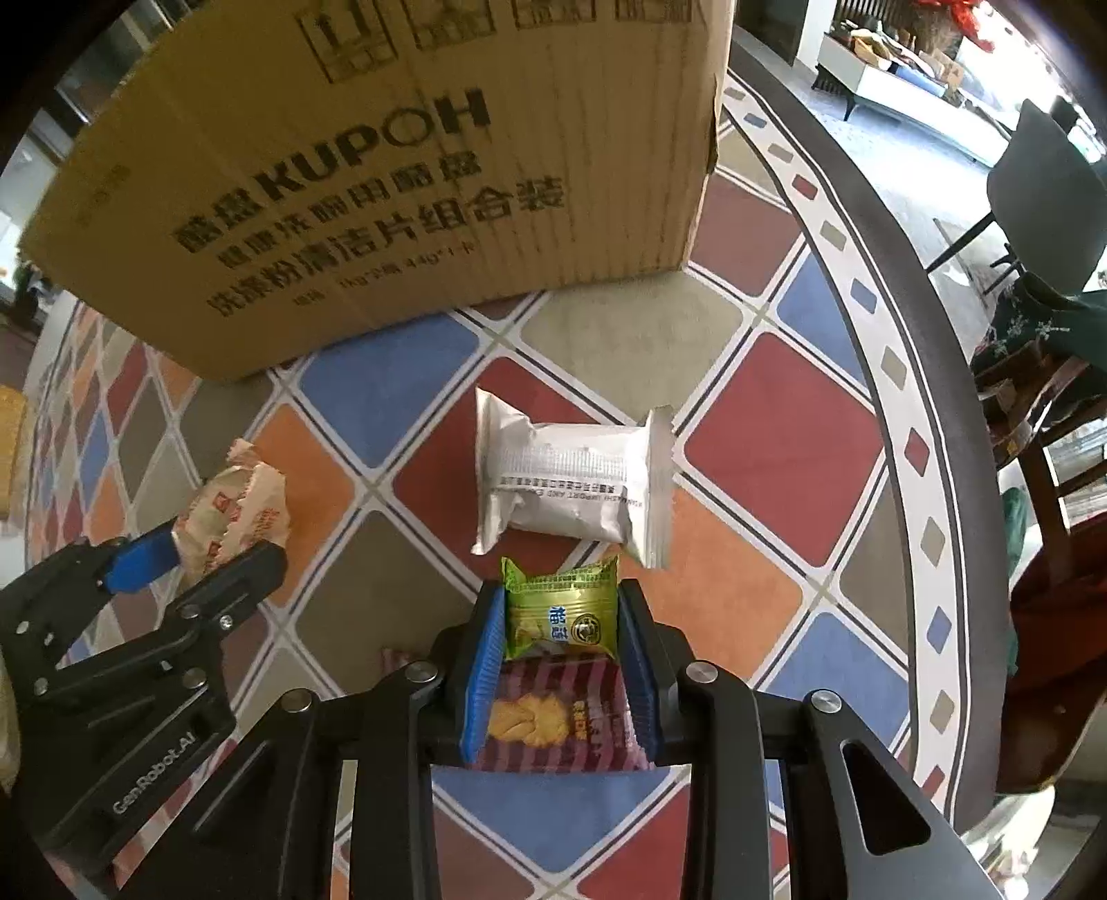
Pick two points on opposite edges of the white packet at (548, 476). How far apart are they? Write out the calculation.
Real size ≈ 5.7 cm
Opposite edges: (477, 471), (672, 486)
Size in the image = √((672 − 477)² + (486 − 471)²) = 196 px
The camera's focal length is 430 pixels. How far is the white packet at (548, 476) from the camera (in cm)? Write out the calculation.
Distance = focal length × real size / size in the image = 430 × 5.7 / 196 = 12.5 cm
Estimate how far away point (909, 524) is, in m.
0.126
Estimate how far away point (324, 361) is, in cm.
16.7
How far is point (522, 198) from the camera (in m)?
0.106
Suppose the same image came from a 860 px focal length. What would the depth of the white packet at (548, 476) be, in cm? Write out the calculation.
Distance = focal length × real size / size in the image = 860 × 5.7 / 196 = 25.0 cm
